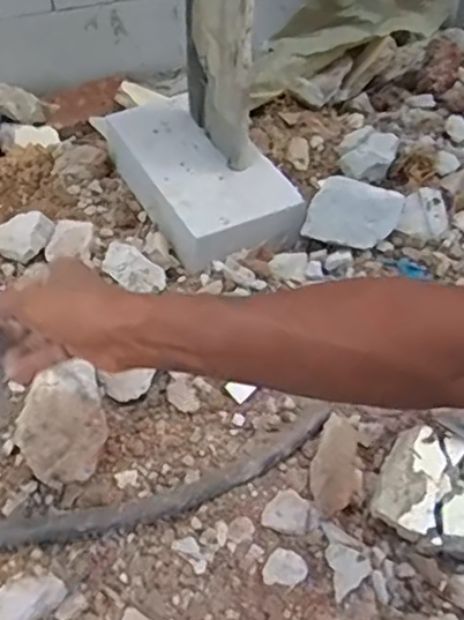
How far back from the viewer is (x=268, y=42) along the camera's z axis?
61.54 inches

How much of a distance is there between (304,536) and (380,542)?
0.09 meters

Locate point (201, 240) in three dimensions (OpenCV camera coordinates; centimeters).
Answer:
(-4.6, -10.5, 102.2)

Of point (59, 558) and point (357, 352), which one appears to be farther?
point (59, 558)

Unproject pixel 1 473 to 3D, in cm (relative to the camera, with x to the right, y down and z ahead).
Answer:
(-30.1, 21.3, 89.5)

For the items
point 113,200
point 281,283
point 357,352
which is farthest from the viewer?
point 113,200

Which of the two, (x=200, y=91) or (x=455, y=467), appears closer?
(x=455, y=467)

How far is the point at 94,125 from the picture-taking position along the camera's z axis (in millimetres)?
1441

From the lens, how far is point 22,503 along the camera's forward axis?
2.869 feet

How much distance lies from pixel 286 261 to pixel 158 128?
35.1cm

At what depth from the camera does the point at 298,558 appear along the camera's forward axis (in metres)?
0.79

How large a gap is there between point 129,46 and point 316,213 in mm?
680

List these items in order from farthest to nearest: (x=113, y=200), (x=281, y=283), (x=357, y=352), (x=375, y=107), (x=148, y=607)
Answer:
(x=375, y=107) → (x=113, y=200) → (x=281, y=283) → (x=148, y=607) → (x=357, y=352)

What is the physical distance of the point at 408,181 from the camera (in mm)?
1241

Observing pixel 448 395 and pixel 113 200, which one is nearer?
pixel 448 395

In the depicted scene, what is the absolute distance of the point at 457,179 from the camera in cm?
122.8

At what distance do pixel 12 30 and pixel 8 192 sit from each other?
39.9cm

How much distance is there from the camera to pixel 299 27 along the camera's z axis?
1.55m

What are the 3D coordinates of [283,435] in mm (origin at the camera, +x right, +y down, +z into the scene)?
(65, 158, 877)

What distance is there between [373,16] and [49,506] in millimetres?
1289

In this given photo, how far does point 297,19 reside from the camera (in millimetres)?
1539

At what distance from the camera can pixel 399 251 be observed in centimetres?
112.0

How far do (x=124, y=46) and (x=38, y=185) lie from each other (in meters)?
0.42
